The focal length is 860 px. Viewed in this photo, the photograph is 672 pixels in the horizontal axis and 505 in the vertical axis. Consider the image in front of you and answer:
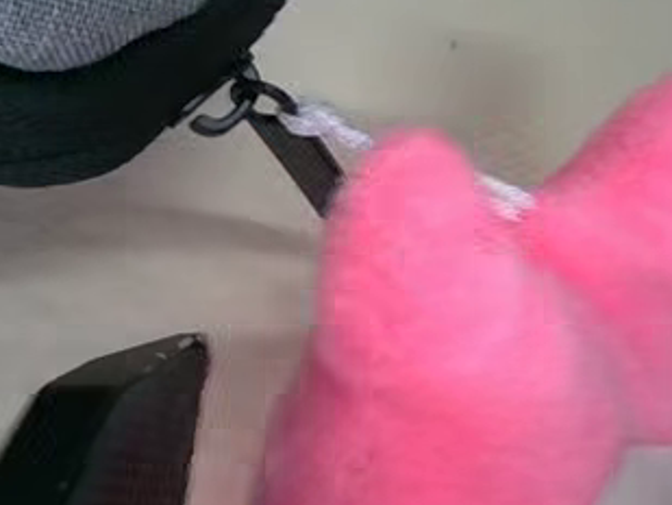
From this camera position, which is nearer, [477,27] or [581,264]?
[581,264]

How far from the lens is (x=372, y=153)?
3.44 inches

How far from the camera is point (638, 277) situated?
0.342 ft

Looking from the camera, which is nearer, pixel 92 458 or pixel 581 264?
pixel 92 458

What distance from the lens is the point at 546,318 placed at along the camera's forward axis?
84mm

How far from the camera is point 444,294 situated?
0.256ft

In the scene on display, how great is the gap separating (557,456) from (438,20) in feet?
0.288

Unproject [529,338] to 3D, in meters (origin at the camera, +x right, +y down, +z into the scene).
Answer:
(0.019, 0.008, 0.082)

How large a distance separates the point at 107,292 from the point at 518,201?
0.193 feet

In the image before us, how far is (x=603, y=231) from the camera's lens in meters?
0.106

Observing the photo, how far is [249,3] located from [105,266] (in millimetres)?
43

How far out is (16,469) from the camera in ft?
0.228

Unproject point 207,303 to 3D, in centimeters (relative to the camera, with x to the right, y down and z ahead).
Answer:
(-1.9, 0.8, 12.7)

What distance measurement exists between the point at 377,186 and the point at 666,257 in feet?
0.150

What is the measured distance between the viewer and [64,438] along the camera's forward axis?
7.2 cm

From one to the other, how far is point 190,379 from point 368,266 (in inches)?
1.05

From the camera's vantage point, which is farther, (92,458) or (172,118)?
(172,118)

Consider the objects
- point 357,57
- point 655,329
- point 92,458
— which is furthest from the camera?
point 357,57

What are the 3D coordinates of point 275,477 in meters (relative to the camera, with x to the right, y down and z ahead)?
(-0.006, 0.023, 0.089)

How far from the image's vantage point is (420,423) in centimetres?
8.1

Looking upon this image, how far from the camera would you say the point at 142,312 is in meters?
0.125

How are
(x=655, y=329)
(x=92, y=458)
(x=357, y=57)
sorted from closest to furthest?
(x=92, y=458) < (x=655, y=329) < (x=357, y=57)
